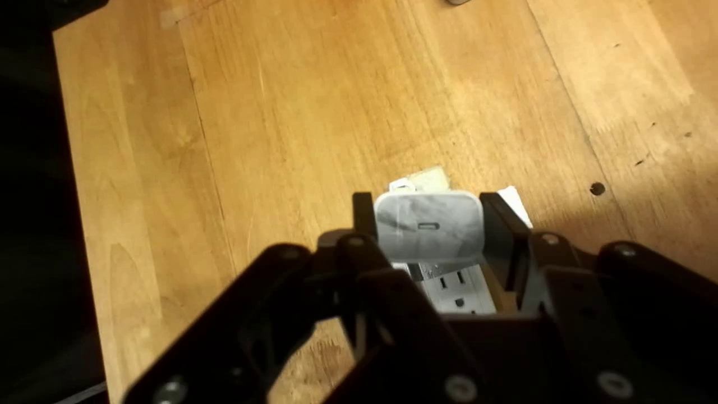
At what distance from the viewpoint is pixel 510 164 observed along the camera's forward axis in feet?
1.055

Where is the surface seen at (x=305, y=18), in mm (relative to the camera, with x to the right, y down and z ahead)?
(-52, -173, 385)

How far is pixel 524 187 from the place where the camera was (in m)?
0.317

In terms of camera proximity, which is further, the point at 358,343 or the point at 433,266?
the point at 433,266

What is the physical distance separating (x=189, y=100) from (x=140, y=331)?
0.731 feet

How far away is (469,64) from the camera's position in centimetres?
34.1

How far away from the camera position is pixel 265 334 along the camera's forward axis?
95mm

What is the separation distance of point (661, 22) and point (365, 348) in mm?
353

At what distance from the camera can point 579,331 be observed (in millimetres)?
79

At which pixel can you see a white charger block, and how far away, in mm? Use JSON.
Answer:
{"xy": [429, 244], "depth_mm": 163}

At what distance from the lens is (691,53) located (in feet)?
0.991

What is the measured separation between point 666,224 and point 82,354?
539 mm

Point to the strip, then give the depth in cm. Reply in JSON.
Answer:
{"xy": [457, 292], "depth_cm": 29.0}

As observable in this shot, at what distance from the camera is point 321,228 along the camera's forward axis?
0.350 m

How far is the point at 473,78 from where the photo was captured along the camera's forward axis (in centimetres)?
33.9

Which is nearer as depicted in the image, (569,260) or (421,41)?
(569,260)

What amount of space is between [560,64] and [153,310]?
406 mm

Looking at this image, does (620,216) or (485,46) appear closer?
(620,216)

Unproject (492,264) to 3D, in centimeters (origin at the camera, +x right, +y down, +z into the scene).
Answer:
(4.9, 2.2, 15.4)
